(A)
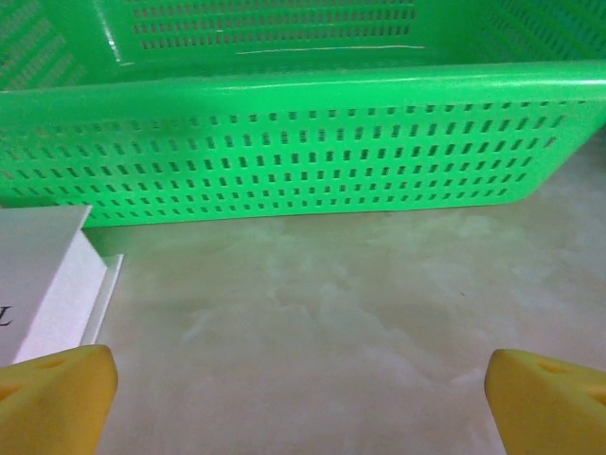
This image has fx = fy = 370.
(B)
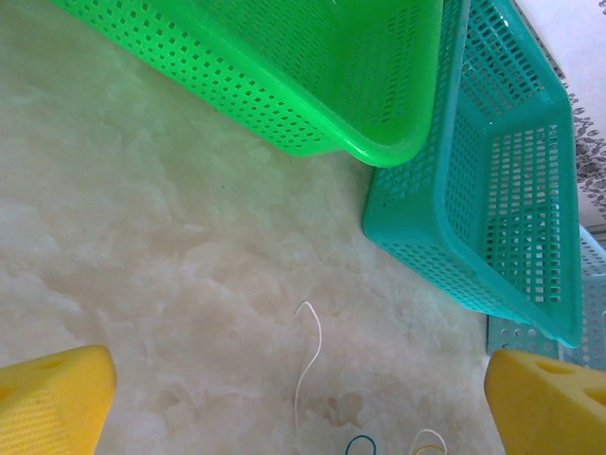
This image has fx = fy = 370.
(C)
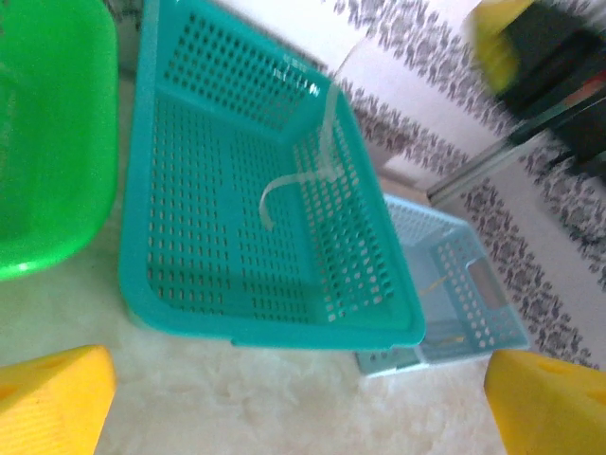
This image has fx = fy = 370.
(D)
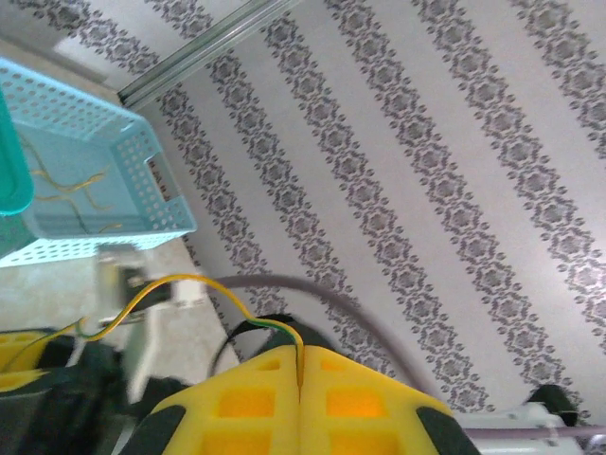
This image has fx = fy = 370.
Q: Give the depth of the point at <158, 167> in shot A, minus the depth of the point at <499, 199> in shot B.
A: -32.5 cm
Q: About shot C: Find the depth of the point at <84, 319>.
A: 25.8 cm
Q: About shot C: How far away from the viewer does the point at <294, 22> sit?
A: 43.5 cm
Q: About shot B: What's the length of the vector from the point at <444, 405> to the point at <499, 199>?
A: 26.7 cm
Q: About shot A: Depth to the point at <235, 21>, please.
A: 31.8 cm
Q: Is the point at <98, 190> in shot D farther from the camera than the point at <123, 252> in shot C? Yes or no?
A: yes
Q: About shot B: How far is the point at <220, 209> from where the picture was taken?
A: 26.7 cm
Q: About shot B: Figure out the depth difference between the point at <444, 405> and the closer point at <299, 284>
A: 8.4 cm
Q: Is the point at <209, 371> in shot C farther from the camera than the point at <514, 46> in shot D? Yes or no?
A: no
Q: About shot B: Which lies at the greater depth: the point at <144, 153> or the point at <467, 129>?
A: the point at <467, 129>
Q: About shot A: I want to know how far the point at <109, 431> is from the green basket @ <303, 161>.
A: 13.1 cm
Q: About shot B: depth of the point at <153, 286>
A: 23.0 cm
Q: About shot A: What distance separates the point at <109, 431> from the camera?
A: 14.1 cm
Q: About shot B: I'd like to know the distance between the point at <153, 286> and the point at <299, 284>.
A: 11.4 cm
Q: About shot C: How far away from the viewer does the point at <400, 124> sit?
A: 63.1 cm
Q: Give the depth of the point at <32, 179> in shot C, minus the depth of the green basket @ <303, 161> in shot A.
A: 11.2 cm
